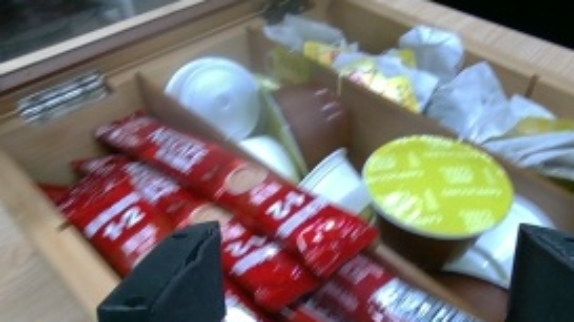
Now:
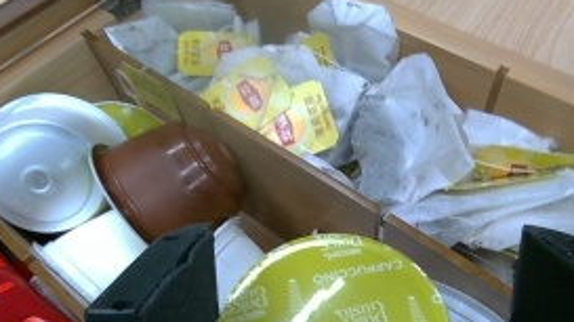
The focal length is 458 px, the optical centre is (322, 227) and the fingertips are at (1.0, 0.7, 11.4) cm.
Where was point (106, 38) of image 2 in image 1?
[261, 33]
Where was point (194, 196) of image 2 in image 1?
[328, 125]
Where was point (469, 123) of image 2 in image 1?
[513, 104]
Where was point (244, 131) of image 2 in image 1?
[365, 89]
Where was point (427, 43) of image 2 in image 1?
[485, 57]
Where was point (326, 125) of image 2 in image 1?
[412, 103]
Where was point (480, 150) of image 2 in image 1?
[520, 119]
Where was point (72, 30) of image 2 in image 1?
[240, 25]
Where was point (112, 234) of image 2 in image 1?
[268, 147]
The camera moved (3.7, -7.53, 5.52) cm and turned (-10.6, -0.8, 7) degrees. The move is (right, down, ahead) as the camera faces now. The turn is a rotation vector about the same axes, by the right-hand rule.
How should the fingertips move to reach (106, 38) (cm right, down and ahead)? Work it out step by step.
Match in image 1: (261, 33)
Lens distortion: small
Corrected for the turn = (261, 33) rotated by (10.6, 0.8, -7) degrees = (231, -66)
Shift in x = 231 − 106 = 125 px
Pixels from centre = 231 − 322 = -91 px
Depth = (focal length × move right − pixels from centre × move ahead) / shift = (458 × 3.7 − (-91) × 5.52) / 125 = (1694.6 − (-502.32)) / 125 = 2196.92 / 125 = 17.6 cm
Right of the camera = (x − centre x) × depth / focal length = (106 − 322) × 17.6 / 458 = -8.3 cm
Down from the camera = (y − centre y) × depth / focal length = (38 − 227) × 17.6 / 458 = -7.3 cm
Offset = (right, down, depth) − fingertips = (-8.3, -7.3, 17.6) − (1.0, 0.7, 11.4) = (-9.3, -8.0, 6.2) cm
If I closed now, would that point be between the fingertips? no
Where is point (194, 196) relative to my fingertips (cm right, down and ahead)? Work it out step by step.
Match in image 1: (328, 125)
Lens distortion: small
Corrected for the turn = (328, 125) rotated by (10.6, 0.8, -7) degrees = (316, 31)
Shift in y = 31 − 196 = -165 px
Pixels from centre = 31 − 227 = -196 px
Depth = (focal length × move down − pixels from centre × move ahead) / shift = (458 × (-7.53) − (-196) × 5.52) / (-165) = (-3448.74 − (-1081.92)) / (-165) = -2366.82 / (-165) = 14.3 cm
Right of the camera = (x − centre x) × depth / focal length = (194 − 322) × 14.3 / 458 = -4.0 cm
Down from the camera = (y − centre y) × depth / focal length = (196 − 227) × 14.3 / 458 = -1.0 cm
Offset = (right, down, depth) − fingertips = (-4.0, -1.0, 14.3) − (1.0, 0.7, 11.4) = (-5.0, -1.7, 2.9) cm
If I closed now, would that point be between the fingertips? no
